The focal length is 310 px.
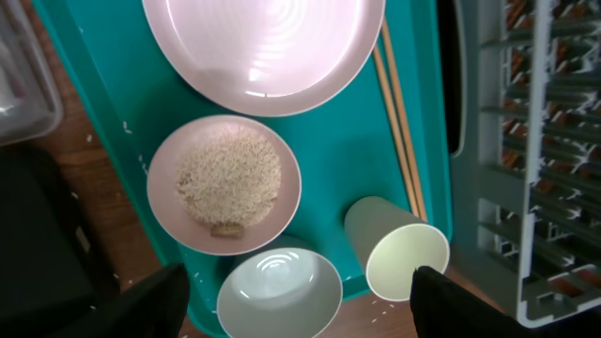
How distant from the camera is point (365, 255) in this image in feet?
0.829

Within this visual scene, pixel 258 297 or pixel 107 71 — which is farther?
pixel 258 297

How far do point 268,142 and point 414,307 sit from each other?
0.666 feet

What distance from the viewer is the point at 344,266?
34.8 cm

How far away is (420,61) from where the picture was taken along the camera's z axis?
0.288 m

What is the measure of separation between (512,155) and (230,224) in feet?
0.850

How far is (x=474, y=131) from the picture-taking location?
0.276 metres

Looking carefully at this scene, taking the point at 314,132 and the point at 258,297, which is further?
the point at 258,297

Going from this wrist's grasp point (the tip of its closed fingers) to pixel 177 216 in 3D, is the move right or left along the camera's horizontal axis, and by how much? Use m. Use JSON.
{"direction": "left", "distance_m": 0.104}

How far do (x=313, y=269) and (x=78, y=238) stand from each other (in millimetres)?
219

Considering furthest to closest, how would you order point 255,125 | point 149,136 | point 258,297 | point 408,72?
point 258,297, point 408,72, point 149,136, point 255,125

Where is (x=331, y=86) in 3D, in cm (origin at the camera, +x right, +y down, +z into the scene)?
(2.7, -7.3, 26.6)

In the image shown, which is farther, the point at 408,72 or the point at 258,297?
the point at 258,297

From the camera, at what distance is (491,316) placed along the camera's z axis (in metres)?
0.062

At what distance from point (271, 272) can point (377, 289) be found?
0.119 meters

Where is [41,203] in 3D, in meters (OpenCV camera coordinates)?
(-0.200, 0.025, 0.232)

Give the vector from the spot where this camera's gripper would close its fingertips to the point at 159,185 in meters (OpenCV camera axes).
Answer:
(-0.112, -0.022, 0.146)

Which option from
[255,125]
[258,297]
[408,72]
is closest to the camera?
[255,125]

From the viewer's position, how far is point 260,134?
26.9 centimetres

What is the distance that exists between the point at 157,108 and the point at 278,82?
0.345 ft

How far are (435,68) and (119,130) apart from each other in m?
0.285

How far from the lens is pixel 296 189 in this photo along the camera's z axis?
25.9 centimetres

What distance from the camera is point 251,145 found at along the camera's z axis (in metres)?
0.273

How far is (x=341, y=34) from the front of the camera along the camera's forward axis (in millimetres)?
265

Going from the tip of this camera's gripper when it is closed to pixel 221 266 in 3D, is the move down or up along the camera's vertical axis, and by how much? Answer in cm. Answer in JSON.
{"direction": "down", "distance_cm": 6.6}

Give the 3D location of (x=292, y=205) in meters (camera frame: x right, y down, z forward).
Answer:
(-0.008, 0.030, 0.264)

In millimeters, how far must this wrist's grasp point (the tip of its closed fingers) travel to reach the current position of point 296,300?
270
